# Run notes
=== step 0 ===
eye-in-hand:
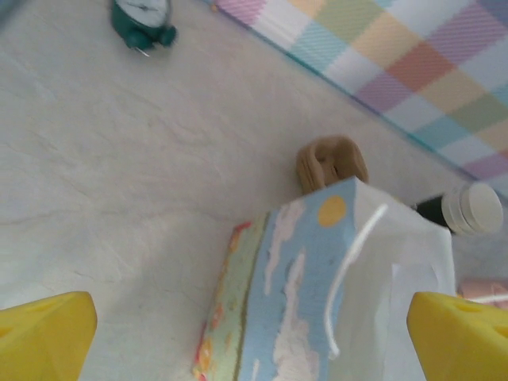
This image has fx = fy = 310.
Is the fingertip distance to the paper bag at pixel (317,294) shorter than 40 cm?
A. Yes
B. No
A.

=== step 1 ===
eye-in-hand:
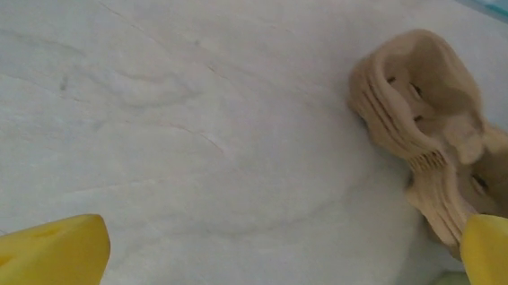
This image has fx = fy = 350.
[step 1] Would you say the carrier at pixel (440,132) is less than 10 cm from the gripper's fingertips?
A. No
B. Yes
A.

